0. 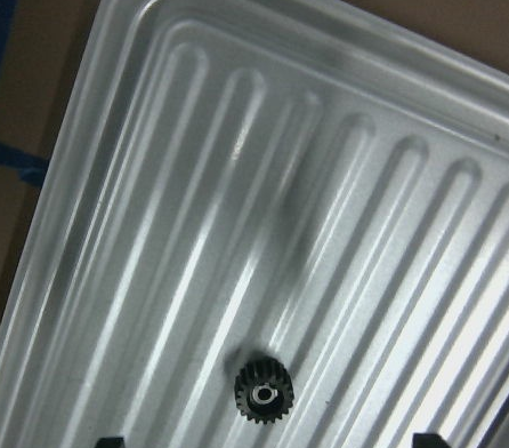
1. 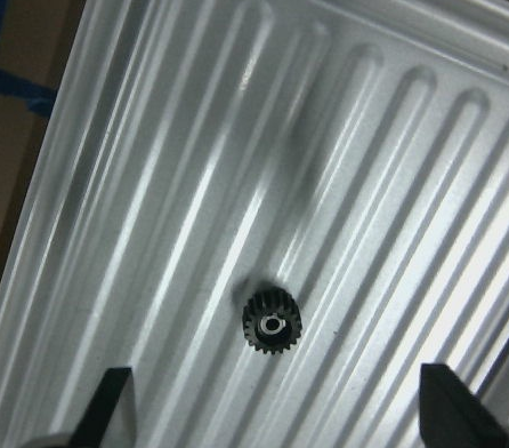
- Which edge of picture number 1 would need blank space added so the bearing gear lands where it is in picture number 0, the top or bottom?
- Top
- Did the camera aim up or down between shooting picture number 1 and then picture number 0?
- Up
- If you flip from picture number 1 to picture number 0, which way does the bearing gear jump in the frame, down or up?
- Down
